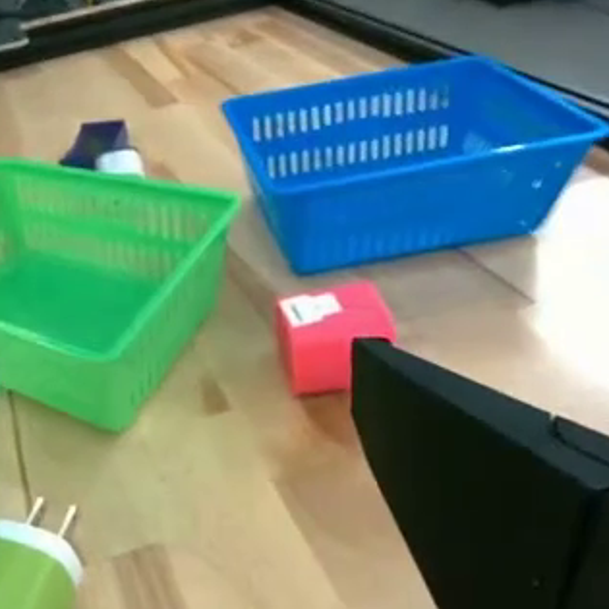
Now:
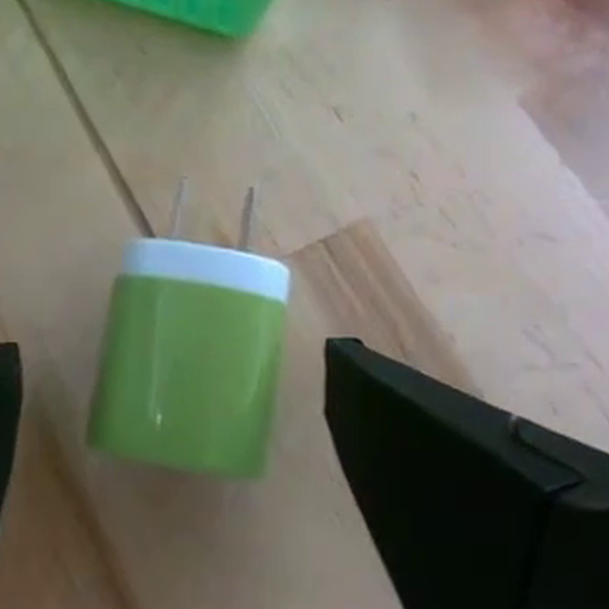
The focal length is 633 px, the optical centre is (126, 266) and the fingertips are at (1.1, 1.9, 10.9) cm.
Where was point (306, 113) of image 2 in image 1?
[143, 477]
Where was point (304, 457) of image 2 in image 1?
out of view
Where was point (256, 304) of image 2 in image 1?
[43, 559]
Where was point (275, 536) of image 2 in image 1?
out of view
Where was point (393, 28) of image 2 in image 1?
[207, 433]
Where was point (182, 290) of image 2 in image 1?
[9, 547]
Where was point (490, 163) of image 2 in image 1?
[244, 514]
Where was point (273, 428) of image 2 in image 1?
out of view
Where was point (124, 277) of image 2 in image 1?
out of view
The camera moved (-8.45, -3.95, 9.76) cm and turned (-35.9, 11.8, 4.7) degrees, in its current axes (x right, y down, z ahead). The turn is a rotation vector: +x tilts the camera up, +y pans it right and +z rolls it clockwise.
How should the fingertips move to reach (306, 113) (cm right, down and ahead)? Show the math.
Same point in image 1: (143, 477)
Lens distortion: small
With the camera's turn undone = (143, 477) rotated by (35.9, -11.8, -4.7) degrees = (8, 69)
Parallax in x = 8 - 306 = -298 px
Pixels from centre = 8 - 126 = -118 px
Depth = (focal length * move right - pixels from centre * move ahead) / parallax = (633 * (-8.45) - (-118) * 9.76) / (-298) = (-5348.85 - (-1151.68)) / (-298) = -4197.17 / (-298) = 14.1 cm
Right of the camera = (x - centre x) * depth / focal length = (306 - 126) * 14.1 / 633 = 4.0 cm
Down from the camera = (y - centre y) * depth / focal length = (113 - 266) * 14.1 / 633 = -3.4 cm
From the fingertips = (right, down, depth) - fingertips = (4.0, -3.4, 14.1) - (1.1, 1.9, 10.9) = (2.9, -5.3, 3.2) cm
Would the fingertips close on that exact spot? no
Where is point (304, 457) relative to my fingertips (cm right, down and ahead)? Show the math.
Same point in image 1: out of view, so can't triangulate
Estimated depth ~ 11.9 cm
Right of the camera = (x - centre x) * depth / focal length = (304 - 126) * 11.9 / 633 = 3.3 cm
Down from the camera = (y - centre y) * depth / focal length = (457 - 266) * 11.9 / 633 = 3.6 cm
From the fingertips = (right, down, depth) - fingertips = (3.3, 3.6, 11.9) - (1.1, 1.9, 10.9) = (2.2, 1.7, 1.0) cm
Would the fingertips close on that exact spot? no
